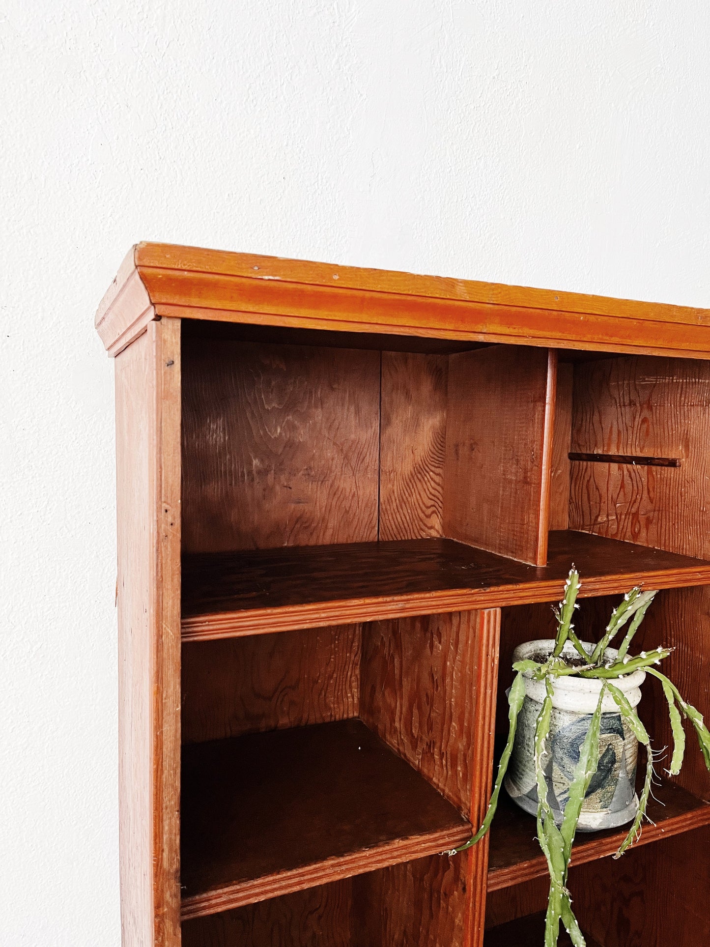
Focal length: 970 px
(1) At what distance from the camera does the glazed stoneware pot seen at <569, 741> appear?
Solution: Approx. 85.2 centimetres
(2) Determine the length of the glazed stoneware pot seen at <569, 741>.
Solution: Approx. 17.0 centimetres
